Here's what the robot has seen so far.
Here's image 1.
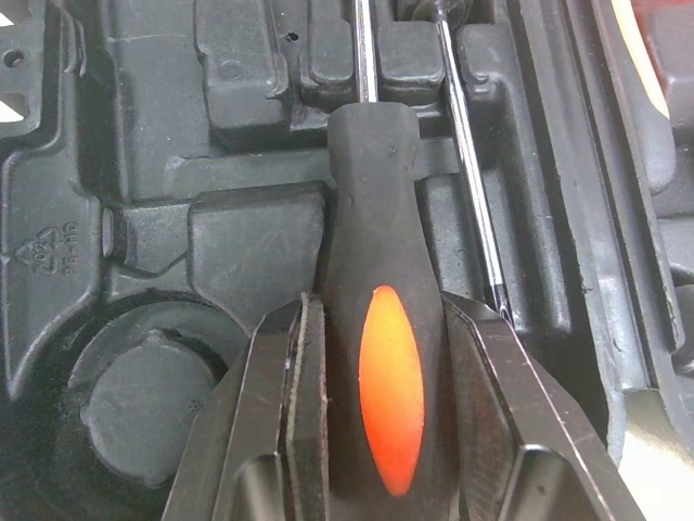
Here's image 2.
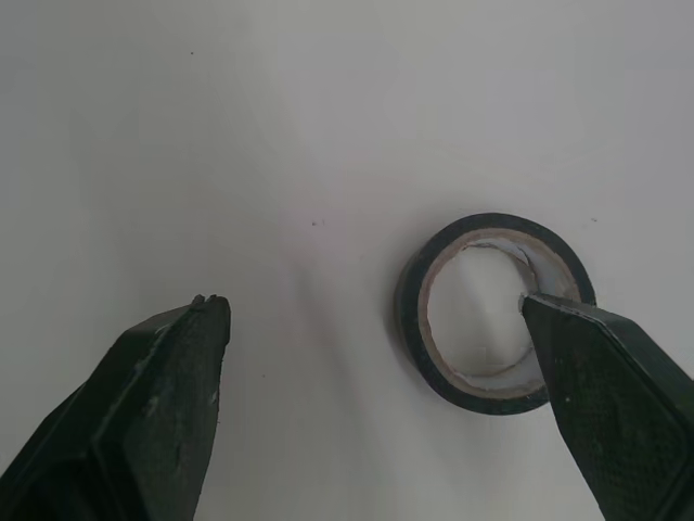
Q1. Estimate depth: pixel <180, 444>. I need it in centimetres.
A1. Somewhere near 6.7 centimetres.

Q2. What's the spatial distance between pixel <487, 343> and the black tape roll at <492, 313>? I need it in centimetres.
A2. Looks like 0.9 centimetres.

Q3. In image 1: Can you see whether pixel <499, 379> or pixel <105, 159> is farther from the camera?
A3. That's pixel <105, 159>.

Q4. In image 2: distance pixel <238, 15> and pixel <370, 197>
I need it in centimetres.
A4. It comes to 7.1 centimetres.

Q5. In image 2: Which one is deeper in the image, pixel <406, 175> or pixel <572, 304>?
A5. Pixel <406, 175> sits farther back.

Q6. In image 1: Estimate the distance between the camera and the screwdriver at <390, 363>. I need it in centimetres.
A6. I'd estimate 7.4 centimetres.

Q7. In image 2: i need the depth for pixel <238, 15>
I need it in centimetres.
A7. Around 13.4 centimetres.

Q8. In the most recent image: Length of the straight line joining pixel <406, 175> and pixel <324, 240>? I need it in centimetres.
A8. I'd say 3.1 centimetres.

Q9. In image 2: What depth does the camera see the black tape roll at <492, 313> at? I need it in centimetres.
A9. Roughly 12.4 centimetres from the viewpoint.

